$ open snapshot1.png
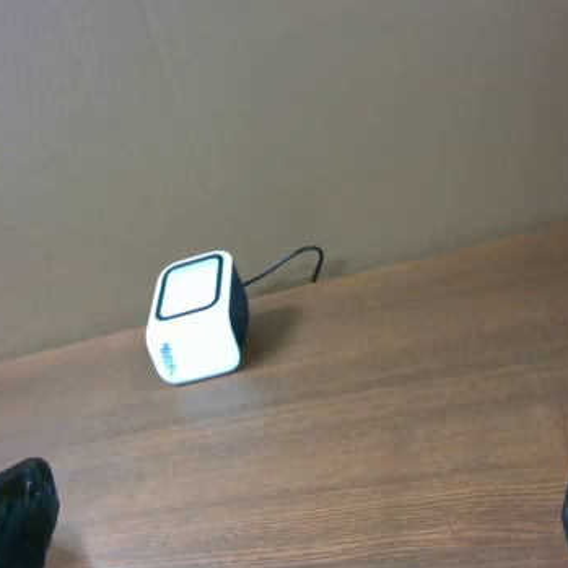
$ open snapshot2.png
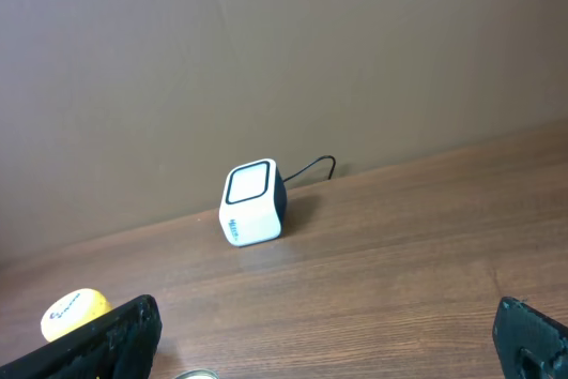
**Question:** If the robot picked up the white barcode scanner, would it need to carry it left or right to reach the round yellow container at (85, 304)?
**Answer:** Left

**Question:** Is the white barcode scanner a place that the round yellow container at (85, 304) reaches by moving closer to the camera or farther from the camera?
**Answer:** Farther

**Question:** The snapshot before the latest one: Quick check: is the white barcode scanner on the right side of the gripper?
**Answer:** No

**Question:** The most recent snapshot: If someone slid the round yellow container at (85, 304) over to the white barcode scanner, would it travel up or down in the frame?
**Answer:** Up

